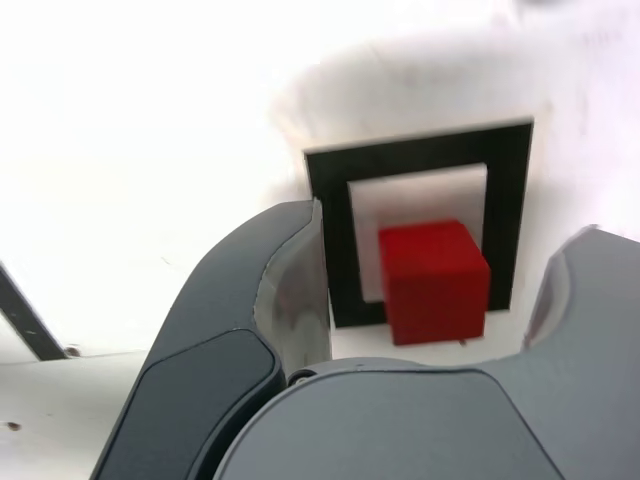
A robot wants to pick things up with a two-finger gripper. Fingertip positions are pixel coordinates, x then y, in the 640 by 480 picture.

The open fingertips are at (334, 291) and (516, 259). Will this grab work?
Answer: Yes

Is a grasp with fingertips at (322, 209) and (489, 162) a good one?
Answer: No

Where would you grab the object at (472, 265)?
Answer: [[336, 292], [515, 256]]

